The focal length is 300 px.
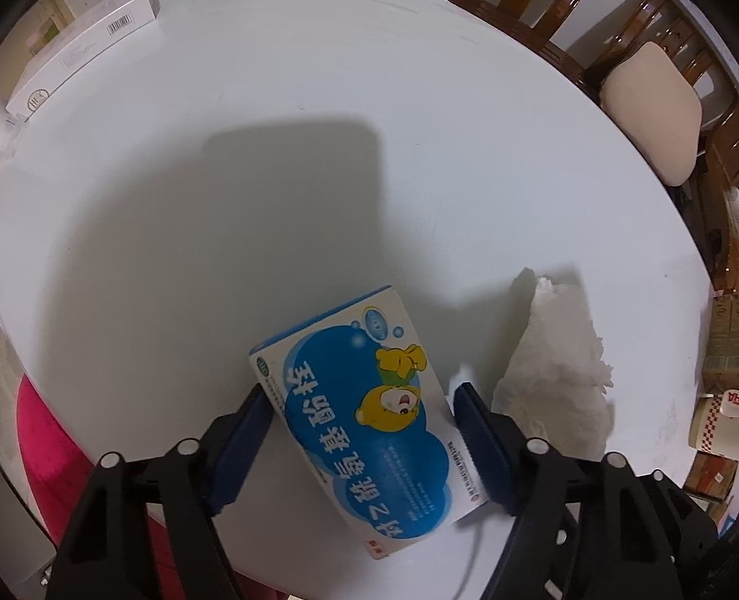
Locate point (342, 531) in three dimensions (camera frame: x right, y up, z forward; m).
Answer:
(-0.013, -0.115, 0.115)

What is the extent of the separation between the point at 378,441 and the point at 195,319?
3.67 inches

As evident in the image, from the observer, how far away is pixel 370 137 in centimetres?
13.9

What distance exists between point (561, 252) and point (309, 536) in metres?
0.209

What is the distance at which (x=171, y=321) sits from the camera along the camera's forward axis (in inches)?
4.51

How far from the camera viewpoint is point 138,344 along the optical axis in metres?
0.110

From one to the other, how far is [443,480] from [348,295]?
8.8cm

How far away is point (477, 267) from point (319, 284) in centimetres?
7.6

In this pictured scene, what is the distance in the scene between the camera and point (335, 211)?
0.131m

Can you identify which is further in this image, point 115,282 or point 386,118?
point 386,118

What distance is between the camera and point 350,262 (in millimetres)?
130

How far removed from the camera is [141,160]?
11.8cm

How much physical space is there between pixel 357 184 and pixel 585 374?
14.4 centimetres

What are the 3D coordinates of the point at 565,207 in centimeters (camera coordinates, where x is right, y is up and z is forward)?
(12.6, 6.0, 15.6)

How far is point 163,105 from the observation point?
0.402 ft

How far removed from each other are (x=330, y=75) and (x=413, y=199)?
0.320ft

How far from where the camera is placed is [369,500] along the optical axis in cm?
9.7

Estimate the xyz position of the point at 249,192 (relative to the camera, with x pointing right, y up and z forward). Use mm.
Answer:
(-56, 51, 126)

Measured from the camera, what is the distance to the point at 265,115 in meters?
0.132

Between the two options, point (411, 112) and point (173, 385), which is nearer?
point (173, 385)

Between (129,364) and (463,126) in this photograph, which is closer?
(129,364)
